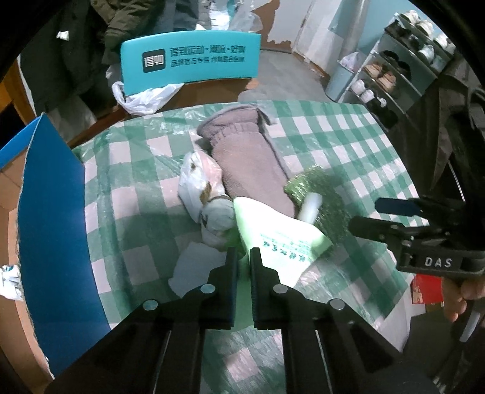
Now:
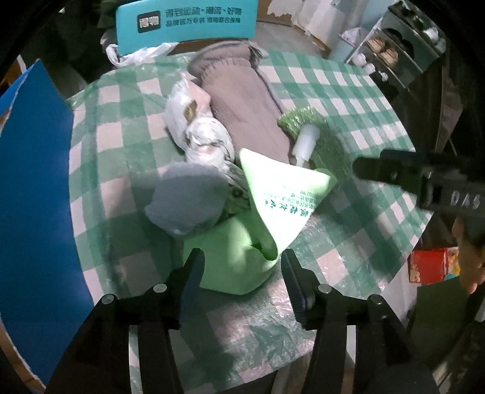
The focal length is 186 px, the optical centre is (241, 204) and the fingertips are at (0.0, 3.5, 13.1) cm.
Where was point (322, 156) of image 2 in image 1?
[324, 222]
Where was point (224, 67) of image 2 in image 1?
[233, 133]
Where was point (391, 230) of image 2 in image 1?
[387, 273]
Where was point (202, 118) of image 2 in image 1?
[216, 200]
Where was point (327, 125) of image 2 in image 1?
[330, 184]
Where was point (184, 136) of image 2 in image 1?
[200, 217]
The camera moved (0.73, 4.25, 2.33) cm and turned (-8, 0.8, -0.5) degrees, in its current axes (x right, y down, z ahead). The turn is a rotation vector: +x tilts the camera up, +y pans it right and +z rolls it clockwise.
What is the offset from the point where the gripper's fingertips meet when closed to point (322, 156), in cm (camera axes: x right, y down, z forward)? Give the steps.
In image 1: (324, 222)
Lens distortion: too large to triangulate
Depth by eye ≈ 17.8 cm
Right of the camera ≈ 8.6 cm
Down from the camera ≈ -5.0 cm
From the fingertips = (right, down, depth) − fingertips = (8.6, -5.0, 17.8) − (0.0, 3.5, 13.1) = (8.6, -8.5, 4.7) cm
Is that point where the fingertips would close? no
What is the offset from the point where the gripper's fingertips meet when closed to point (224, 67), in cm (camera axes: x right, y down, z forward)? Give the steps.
In image 1: (233, 133)
Lens distortion: too large to triangulate
Depth by eye ≈ 15.4 cm
Right of the camera ≈ -1.8 cm
Down from the camera ≈ -14.2 cm
From the fingertips = (right, down, depth) − fingertips = (-1.8, -14.2, 15.4) − (0.0, 3.5, 13.1) = (-1.8, -17.7, 2.3) cm
Is that point where the fingertips would close? no
